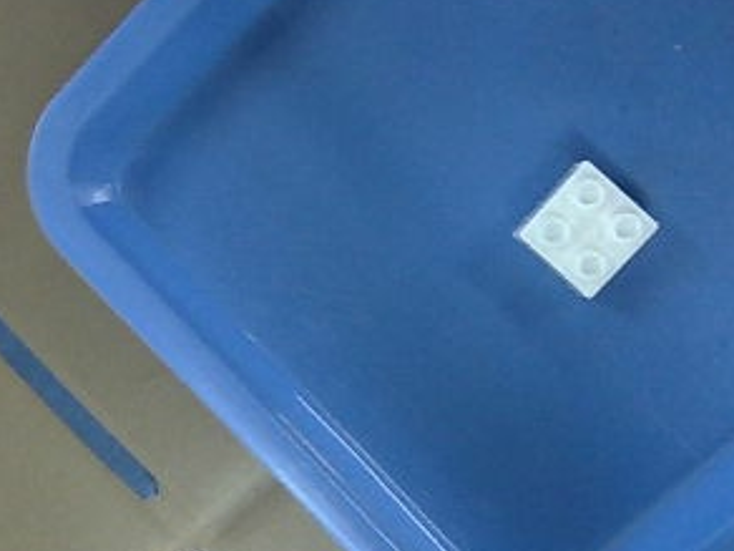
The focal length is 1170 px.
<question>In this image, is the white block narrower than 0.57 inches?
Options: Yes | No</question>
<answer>No</answer>
